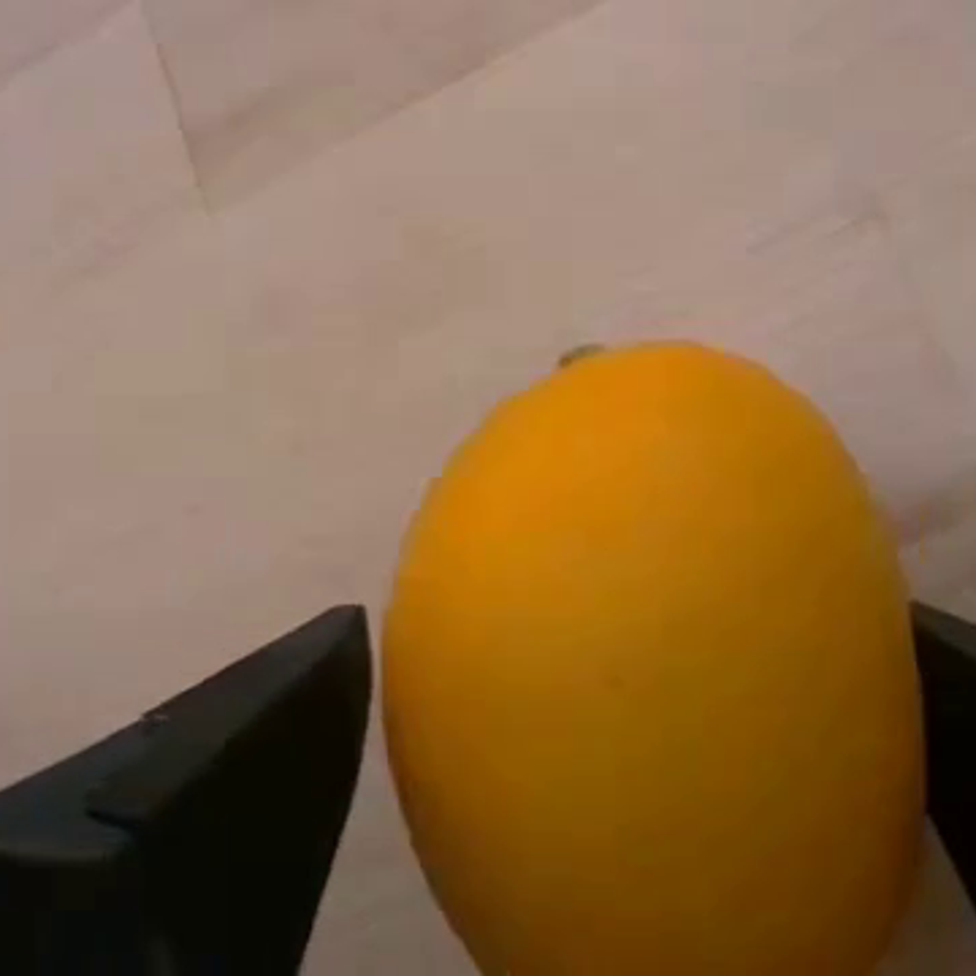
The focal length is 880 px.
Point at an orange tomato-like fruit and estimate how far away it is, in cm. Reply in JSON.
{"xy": [652, 687], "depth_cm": 7.5}
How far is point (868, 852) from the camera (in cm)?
8.0
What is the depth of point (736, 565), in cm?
7.6
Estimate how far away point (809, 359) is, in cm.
12.2
